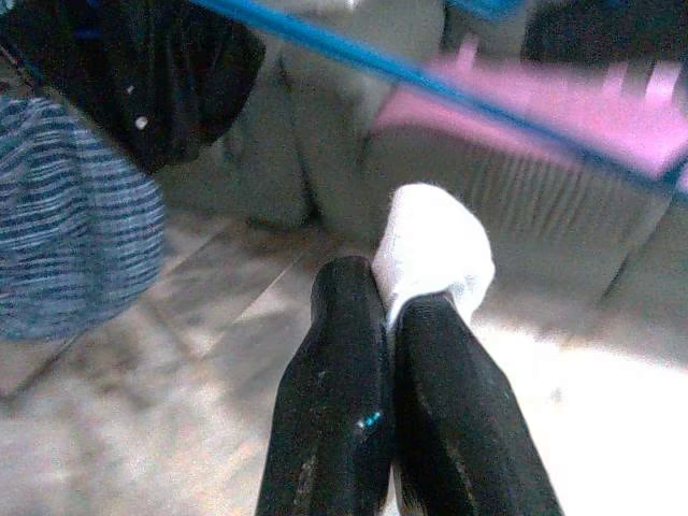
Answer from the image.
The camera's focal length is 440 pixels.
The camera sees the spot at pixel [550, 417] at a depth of 85.0 centimeters.
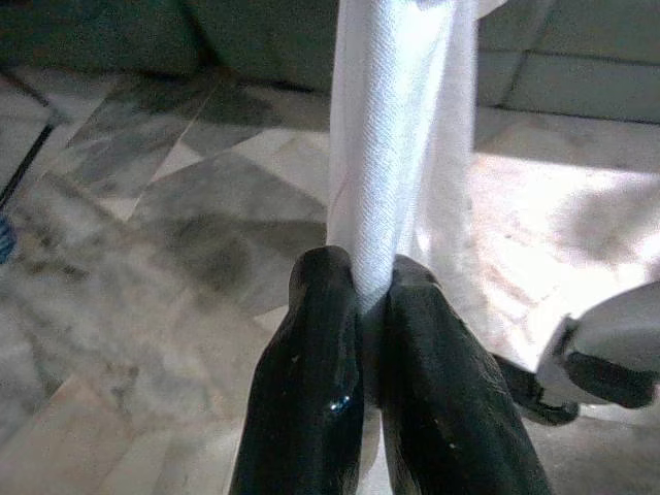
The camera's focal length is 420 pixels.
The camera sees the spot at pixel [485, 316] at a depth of 81.0 centimeters.
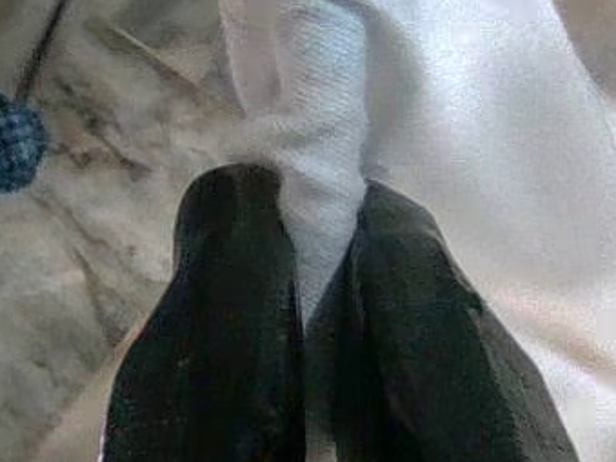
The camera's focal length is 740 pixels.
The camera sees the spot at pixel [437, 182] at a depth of 10.8 centimeters.
